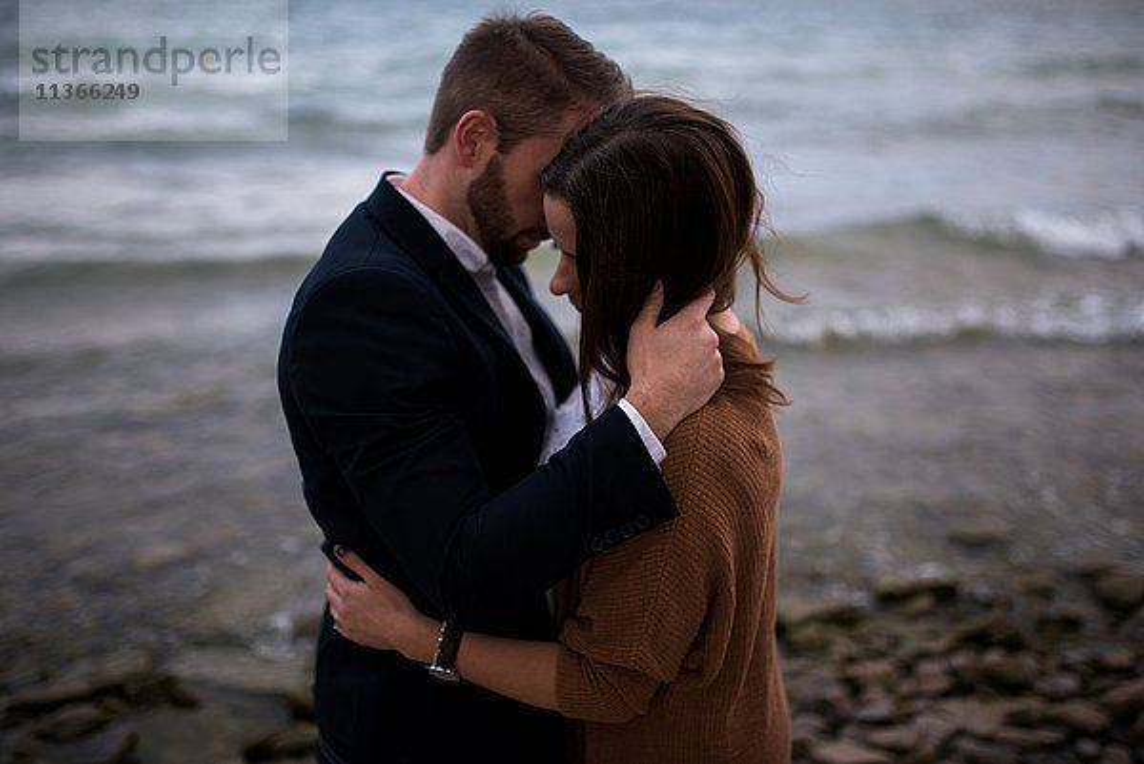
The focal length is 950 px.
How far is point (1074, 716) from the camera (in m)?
3.46
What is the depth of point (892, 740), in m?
3.48
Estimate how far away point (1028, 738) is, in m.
3.40
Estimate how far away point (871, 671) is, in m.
3.84
